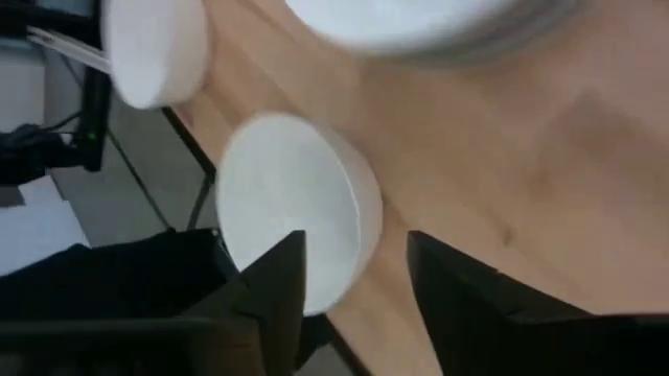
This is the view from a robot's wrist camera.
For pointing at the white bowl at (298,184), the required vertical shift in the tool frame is down.
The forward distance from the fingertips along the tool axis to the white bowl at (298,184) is 19.1 cm.
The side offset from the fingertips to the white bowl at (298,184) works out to 4.1 cm left.
